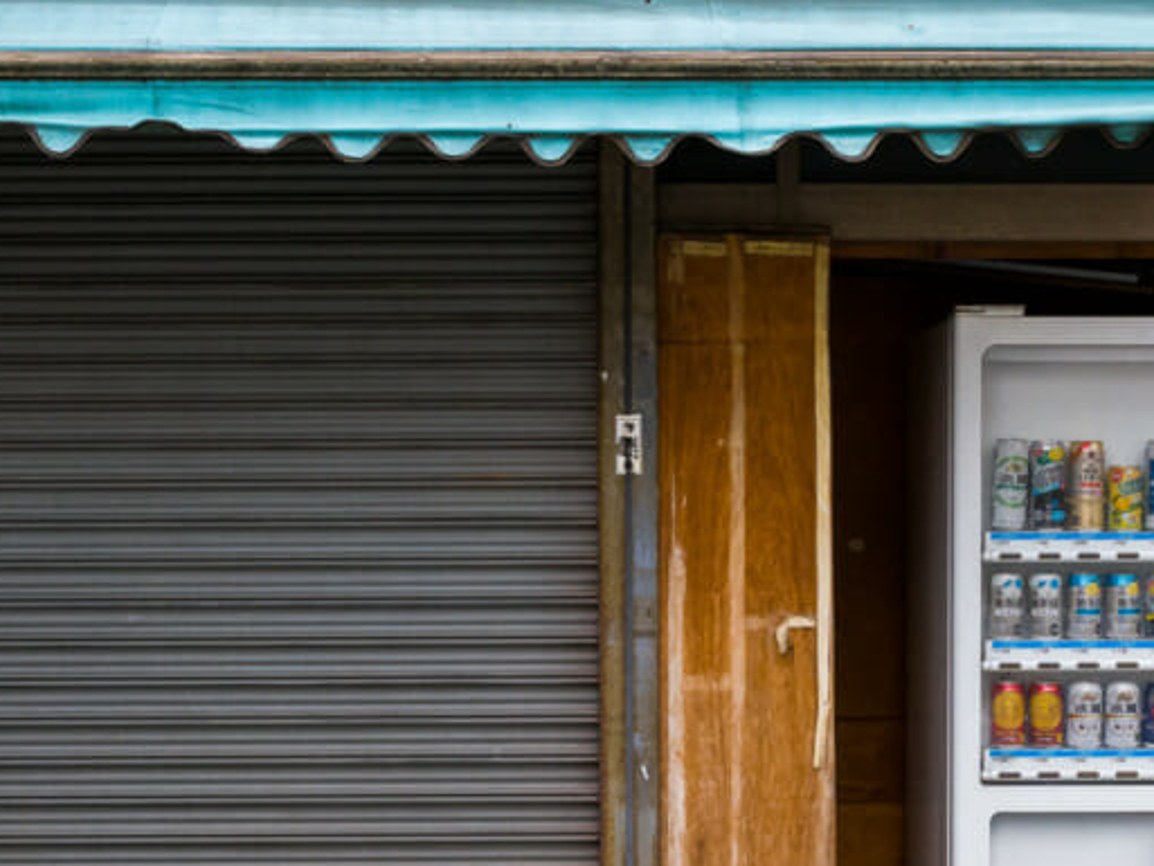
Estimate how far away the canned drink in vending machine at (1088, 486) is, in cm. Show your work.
Opposite edges: (1089, 440), (1086, 531)
True size ≈ 26.6 cm
Size in pixels = √((1089 - 1086)² + (531 - 440)²) = 91 px
Focal length ≈ 2140 px
Distance from the camera = focal length · true size / size in pixels = 2140 · 26.6 / 91 = 625.5 cm
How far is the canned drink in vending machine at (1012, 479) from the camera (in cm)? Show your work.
Opposite edges: (1010, 437), (1010, 532)
True size ≈ 27.6 cm
Size in pixels = 532 - 437 = 95 px
Distance from the camera = focal length · true size / size in pixels = 2140 · 27.6 / 95 = 621.7 cm
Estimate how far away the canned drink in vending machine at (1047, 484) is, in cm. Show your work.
Opposite edges: (1050, 439), (1048, 530)
True size ≈ 26.6 cm
Size in pixels = √((1050 - 1048)² + (530 - 439)²) = 91 px
Distance from the camera = focal length · true size / size in pixels = 2140 · 26.6 / 91 = 625.5 cm
